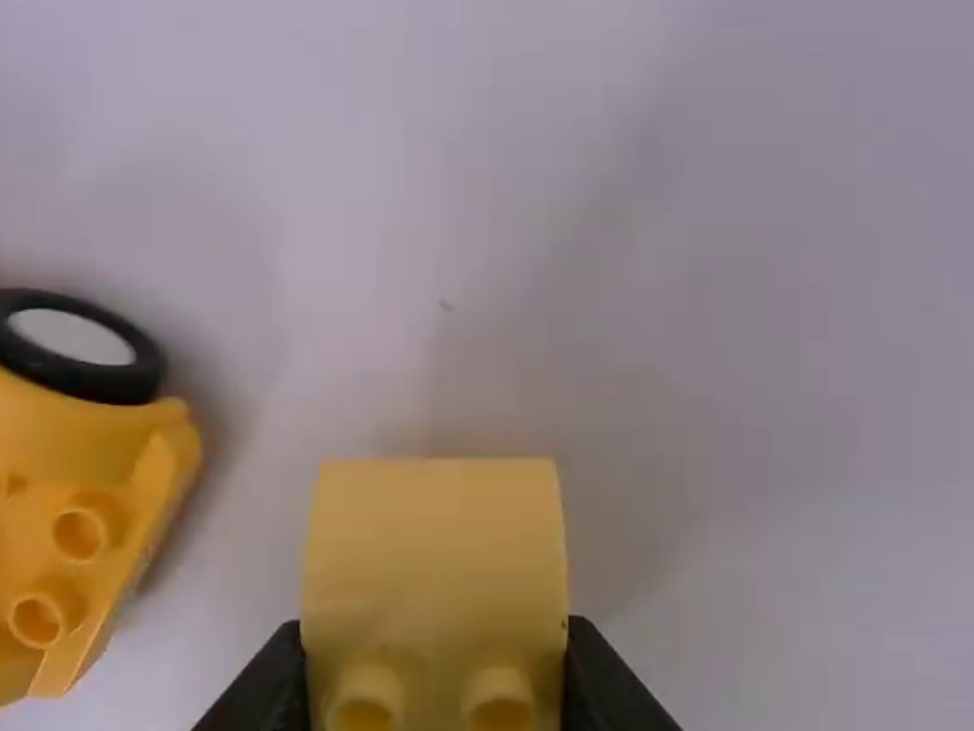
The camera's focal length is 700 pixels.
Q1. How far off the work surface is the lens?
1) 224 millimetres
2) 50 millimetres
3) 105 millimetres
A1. 3) 105 millimetres

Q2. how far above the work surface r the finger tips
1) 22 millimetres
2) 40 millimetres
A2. 1) 22 millimetres

